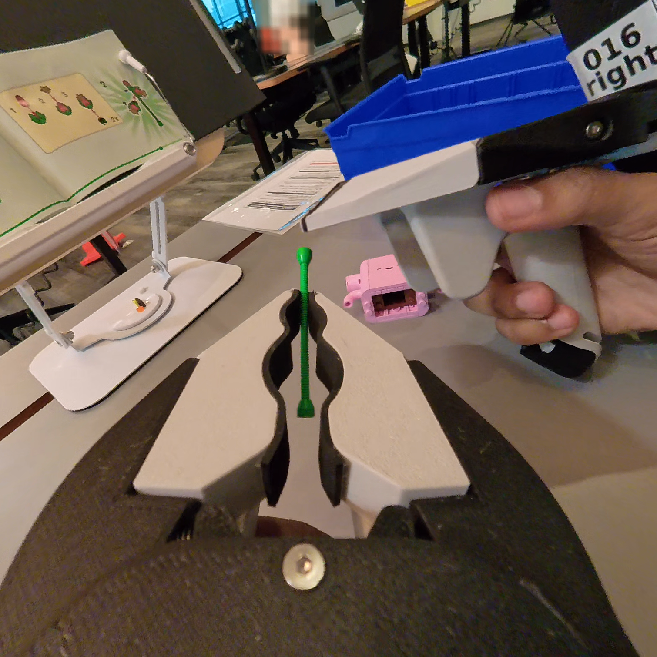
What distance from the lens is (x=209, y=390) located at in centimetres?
8.4

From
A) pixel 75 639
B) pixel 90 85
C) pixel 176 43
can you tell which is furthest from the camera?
pixel 176 43

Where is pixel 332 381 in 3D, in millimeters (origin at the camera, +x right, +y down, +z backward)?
(1, 16, -106)

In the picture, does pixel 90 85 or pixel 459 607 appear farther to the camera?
pixel 90 85

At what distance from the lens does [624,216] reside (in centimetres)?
13.8

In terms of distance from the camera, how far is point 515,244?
0.170 m

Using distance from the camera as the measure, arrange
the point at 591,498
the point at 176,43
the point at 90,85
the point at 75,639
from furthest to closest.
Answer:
1. the point at 176,43
2. the point at 90,85
3. the point at 591,498
4. the point at 75,639

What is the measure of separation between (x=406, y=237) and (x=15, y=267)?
0.249 metres

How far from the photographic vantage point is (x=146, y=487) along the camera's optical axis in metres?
0.063

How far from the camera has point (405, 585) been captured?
0.161 feet

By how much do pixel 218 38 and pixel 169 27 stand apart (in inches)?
2.08

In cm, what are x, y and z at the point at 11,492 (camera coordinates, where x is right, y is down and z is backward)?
(-23.7, 12.3, -25.0)

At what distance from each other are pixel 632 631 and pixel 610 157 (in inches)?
6.94

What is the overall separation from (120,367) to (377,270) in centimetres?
25.7

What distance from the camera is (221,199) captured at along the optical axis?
2899 millimetres

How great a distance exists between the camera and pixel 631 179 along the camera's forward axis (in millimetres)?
134

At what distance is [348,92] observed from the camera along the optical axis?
2.170 m

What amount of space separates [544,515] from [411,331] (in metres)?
0.210

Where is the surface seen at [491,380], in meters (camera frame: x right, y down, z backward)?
(0.099, 0.032, -0.221)

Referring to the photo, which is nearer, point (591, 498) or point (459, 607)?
point (459, 607)

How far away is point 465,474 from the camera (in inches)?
2.69

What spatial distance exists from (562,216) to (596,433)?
11.7 cm

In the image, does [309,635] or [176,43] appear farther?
[176,43]
